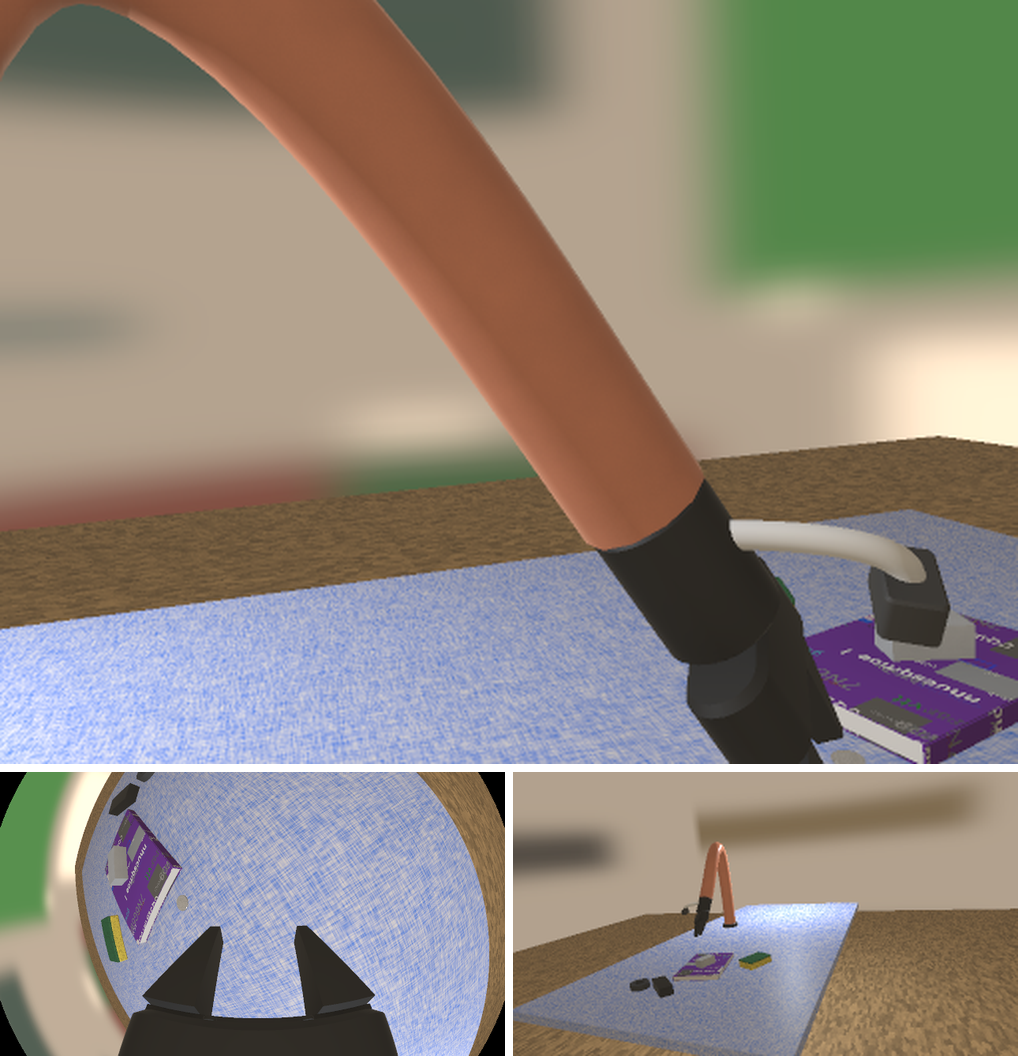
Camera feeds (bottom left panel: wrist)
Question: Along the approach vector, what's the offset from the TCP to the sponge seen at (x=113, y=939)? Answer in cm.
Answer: roughly 10.6 cm

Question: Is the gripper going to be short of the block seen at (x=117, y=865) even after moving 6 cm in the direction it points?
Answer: yes

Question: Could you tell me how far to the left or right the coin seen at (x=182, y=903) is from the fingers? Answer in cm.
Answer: 9.9 cm to the left

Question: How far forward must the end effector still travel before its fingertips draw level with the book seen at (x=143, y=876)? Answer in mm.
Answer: roughly 122 mm

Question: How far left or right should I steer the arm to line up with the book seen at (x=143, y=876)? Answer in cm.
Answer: 17.6 cm to the left

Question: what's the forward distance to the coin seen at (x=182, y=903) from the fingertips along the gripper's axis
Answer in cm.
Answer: roughly 9.3 cm

